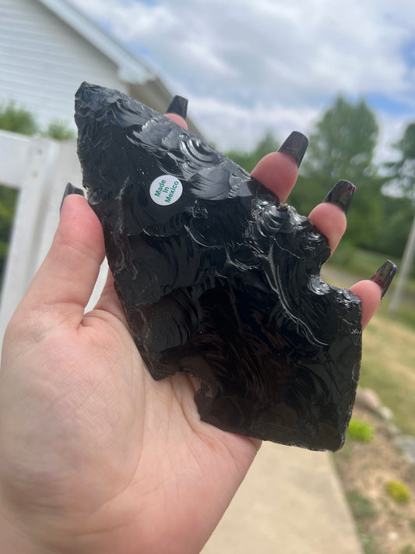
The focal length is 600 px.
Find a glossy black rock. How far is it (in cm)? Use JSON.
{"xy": [219, 277], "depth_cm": 23.0}
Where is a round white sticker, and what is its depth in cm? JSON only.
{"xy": [166, 190], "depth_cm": 23.5}
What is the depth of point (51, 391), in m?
0.21
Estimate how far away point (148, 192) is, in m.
0.23
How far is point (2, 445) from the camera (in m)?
0.21
